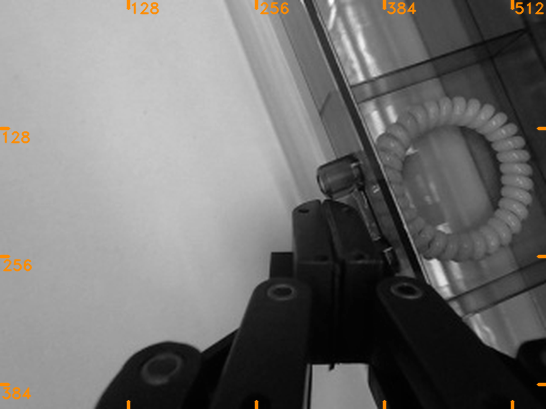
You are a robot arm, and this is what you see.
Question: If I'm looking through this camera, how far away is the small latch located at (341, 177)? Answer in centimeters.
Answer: The camera is 9.2 centimeters from the small latch located at (341, 177).

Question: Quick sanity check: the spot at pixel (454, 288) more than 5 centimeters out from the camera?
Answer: Yep.

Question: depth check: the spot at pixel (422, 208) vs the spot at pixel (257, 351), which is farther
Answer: the spot at pixel (422, 208)

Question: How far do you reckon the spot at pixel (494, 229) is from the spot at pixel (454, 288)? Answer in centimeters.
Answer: 2.1 centimeters

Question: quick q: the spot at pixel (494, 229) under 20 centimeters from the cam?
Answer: Yep.

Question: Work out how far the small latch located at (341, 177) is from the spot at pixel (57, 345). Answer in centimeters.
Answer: Approximately 9.6 centimeters.

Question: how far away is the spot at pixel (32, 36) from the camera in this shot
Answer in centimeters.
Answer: Somewhere near 12.2 centimeters.

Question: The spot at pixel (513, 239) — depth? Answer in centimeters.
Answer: It's roughly 10.7 centimeters from the lens.

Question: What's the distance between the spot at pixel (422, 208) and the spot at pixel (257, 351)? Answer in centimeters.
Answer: I get 7.4 centimeters.

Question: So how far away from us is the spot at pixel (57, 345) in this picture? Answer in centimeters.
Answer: About 11.2 centimeters from the camera.

